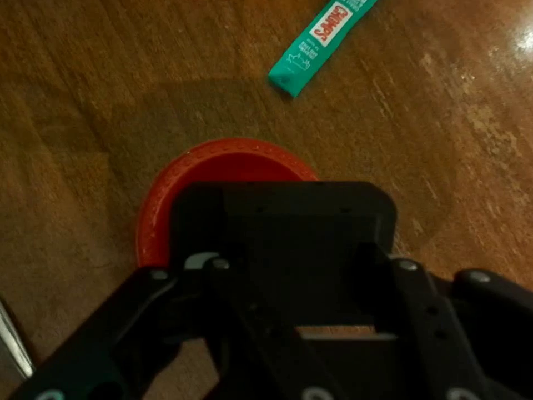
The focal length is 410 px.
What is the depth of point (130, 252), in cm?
32.3
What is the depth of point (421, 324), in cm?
9.1
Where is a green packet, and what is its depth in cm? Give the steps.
Pixel: (319, 39)
Edge pixels: (307, 27), (334, 50)
Span in the image = √((334 - 307)² + (50 - 27)²) = 35 px
True span ≈ 3.2 cm
Distance from the camera = focal length × true span / span in the image = 410 × 3.2 / 35 = 37.5 cm
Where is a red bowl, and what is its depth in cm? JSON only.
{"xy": [235, 159], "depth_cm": 30.1}
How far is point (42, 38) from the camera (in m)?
0.341
